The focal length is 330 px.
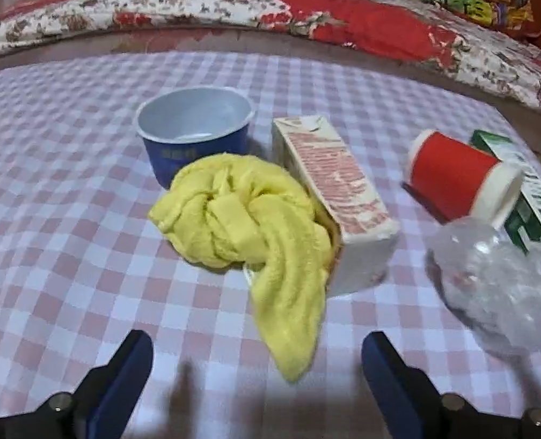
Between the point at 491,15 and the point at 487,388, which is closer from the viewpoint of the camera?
the point at 487,388

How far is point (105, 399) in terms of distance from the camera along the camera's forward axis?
6.2 centimetres

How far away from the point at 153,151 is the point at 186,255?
0.076 metres

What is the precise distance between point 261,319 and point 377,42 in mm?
466

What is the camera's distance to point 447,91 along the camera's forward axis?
435 mm

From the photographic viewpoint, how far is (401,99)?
0.376 m

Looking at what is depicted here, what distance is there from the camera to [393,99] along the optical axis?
0.373m

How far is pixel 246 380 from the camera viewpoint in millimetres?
143

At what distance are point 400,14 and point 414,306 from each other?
0.515m

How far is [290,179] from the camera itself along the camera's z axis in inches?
7.03

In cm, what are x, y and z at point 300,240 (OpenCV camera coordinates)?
(1.4, 1.0, 14.7)

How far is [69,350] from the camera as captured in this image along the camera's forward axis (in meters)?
0.138

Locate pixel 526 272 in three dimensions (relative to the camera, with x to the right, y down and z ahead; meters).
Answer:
(0.131, 0.023, 0.128)

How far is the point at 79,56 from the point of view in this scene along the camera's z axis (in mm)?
439

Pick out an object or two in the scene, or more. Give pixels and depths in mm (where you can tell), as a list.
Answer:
- blue bowl [197, 136]
- yellow cloth [248, 227]: 161 mm
- bed [317, 13]: 435 mm
- red-and-white carton [331, 190]: 167 mm

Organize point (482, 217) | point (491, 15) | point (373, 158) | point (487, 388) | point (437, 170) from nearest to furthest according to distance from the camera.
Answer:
1. point (487, 388)
2. point (482, 217)
3. point (437, 170)
4. point (373, 158)
5. point (491, 15)

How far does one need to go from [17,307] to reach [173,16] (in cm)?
45.0

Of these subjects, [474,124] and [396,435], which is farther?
[474,124]
